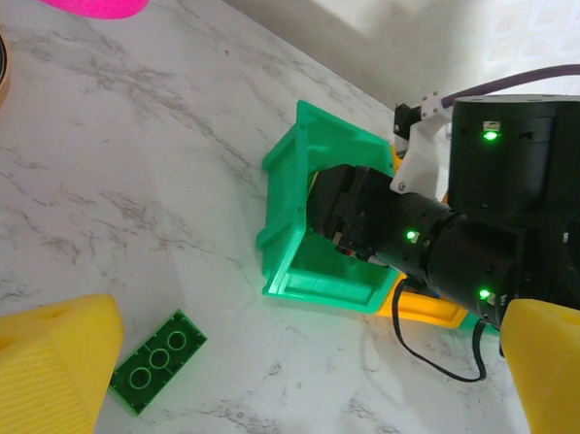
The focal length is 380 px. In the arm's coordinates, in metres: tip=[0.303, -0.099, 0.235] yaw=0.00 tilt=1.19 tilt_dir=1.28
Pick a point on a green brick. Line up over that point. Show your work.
Green brick: pixel (148, 370)
Where the gripper would land: (128, 391)
Offset right in the image ≈ 0.009 m
Offset up in the image ≈ 0.013 m
Image right, in the arm's axes = (cos(yaw), sin(yaw)) = (cos(0.00), sin(0.00)) = (1.000, 0.000)
Image up, in the arm's axes = (-sin(yaw), cos(yaw)) = (0.000, 1.000)
Move = offset right * image right + offset up * image up = 0.009 * (1.000, 0.000) + 0.013 * (0.000, 1.000) = (0.009, 0.013) m
Target = tip + move = (0.303, -0.099) + (0.009, 0.013) = (0.312, -0.086) m
Length of the move = sqrt(0.009^2 + 0.013^2) = 0.016 m
Lined up to begin with (within 0.02 m)? 0.016 < 0.02, so yes
